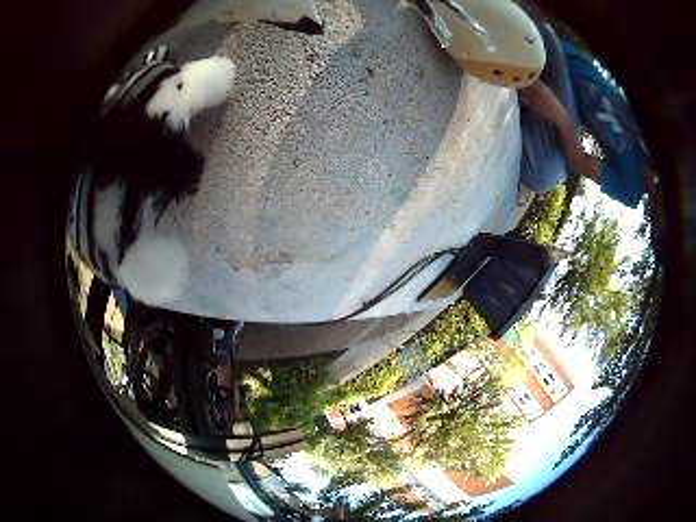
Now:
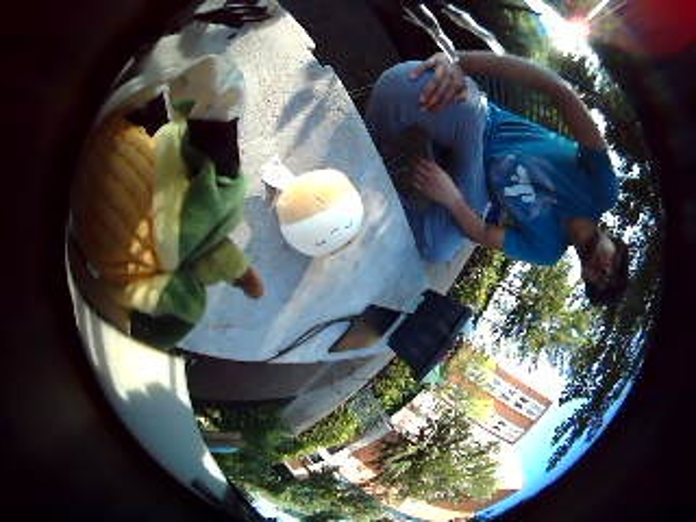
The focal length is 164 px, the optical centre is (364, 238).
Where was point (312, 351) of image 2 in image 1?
[399, 299]
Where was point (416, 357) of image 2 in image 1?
[498, 309]
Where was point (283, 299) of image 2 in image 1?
[399, 196]
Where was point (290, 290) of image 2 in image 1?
[413, 177]
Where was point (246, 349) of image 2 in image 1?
[316, 303]
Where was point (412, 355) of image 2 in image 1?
[493, 306]
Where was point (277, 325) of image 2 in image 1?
[376, 254]
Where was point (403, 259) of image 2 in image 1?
[511, 178]
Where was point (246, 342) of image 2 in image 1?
[318, 291]
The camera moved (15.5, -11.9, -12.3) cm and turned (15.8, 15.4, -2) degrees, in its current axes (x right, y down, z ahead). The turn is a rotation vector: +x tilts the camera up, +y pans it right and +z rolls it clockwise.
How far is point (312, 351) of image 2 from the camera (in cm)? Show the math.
Same point in image 1: (399, 299)
Lens distortion: too large to triangulate
Depth ≈ 45.3 cm
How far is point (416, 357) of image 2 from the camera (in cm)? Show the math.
Same point in image 1: (498, 309)
Lens distortion: too large to triangulate
Depth ≈ 73.7 cm
